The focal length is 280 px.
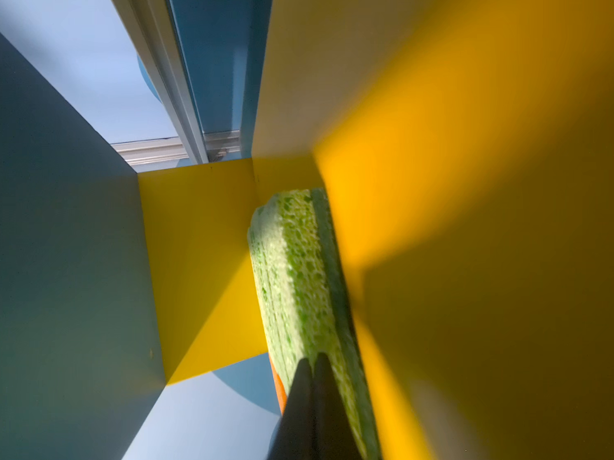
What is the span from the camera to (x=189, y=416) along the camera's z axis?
0.571 metres

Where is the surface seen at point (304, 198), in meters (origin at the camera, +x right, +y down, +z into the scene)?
(-0.001, -0.012, 0.111)

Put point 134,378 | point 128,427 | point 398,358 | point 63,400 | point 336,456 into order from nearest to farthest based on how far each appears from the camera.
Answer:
1. point 336,456
2. point 398,358
3. point 63,400
4. point 128,427
5. point 134,378

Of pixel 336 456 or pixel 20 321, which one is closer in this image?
pixel 336 456

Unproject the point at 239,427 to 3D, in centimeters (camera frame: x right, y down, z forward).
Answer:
(-13.8, 37.7, 59.3)

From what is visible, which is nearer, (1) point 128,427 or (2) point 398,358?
(2) point 398,358

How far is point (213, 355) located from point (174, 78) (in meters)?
0.255

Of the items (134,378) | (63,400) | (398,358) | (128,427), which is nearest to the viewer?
(398,358)

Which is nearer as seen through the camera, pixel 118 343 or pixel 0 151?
pixel 0 151

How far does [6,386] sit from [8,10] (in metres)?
0.284

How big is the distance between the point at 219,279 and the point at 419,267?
263mm

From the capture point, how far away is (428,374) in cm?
7.3

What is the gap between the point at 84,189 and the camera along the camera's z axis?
0.579 feet

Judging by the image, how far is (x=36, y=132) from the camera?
0.137 metres

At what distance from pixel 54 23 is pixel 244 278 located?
27.9cm

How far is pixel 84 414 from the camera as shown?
142 mm

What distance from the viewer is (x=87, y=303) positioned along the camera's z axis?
0.525 feet

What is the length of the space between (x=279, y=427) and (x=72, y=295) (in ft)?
0.455

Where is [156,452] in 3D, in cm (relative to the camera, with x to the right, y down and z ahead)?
(-28.8, 39.7, 55.4)

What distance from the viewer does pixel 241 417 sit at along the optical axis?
23.39 inches

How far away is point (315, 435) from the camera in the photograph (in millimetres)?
72

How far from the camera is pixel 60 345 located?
0.432ft

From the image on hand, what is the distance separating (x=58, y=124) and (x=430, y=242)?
20.6 cm
